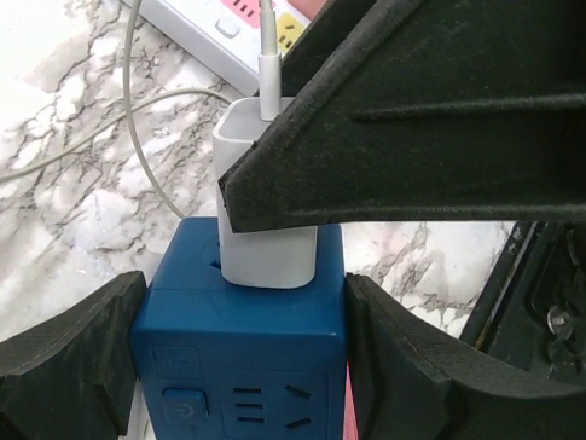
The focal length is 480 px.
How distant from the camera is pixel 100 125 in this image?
30.4 centimetres

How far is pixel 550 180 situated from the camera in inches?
4.11

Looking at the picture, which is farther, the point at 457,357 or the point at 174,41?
the point at 174,41

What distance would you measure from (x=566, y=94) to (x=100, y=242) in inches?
10.15

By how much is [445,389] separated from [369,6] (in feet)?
0.366

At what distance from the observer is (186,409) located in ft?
0.421

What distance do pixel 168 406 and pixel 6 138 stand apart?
226 mm

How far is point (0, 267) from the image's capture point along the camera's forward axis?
25.5 centimetres

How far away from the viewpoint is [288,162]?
0.340 ft

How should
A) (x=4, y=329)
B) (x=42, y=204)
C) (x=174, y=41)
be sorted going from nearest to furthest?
(x=4, y=329) → (x=42, y=204) → (x=174, y=41)

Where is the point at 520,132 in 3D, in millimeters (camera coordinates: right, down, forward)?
(47, -18, 101)

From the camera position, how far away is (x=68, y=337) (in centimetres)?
9.0

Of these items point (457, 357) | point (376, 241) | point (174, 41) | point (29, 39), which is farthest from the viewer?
point (376, 241)

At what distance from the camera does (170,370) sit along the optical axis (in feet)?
0.406

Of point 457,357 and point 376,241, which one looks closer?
point 457,357

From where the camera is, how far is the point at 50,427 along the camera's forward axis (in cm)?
7.9

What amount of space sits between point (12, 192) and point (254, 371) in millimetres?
220

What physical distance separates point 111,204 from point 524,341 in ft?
1.173

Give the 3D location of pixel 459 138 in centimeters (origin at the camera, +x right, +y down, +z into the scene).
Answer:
(3.5, -1.7, 10.2)

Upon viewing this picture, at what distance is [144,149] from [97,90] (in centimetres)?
5.0

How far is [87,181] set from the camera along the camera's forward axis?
0.951ft

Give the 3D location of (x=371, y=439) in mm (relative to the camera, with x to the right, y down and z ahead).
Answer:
(18, 52, 112)
